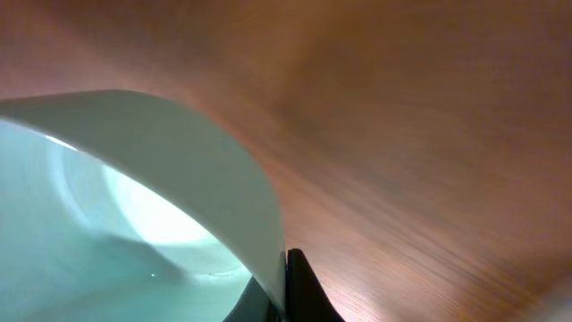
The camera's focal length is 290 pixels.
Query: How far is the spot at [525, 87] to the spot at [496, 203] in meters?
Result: 0.079 metres
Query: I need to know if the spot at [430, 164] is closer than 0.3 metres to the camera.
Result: yes
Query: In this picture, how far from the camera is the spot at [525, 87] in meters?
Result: 0.172 metres
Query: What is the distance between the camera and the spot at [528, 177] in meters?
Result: 0.191 metres
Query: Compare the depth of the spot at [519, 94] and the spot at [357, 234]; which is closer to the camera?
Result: the spot at [519, 94]
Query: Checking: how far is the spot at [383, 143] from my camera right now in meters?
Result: 0.193 metres
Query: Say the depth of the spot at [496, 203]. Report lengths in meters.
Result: 0.200 metres
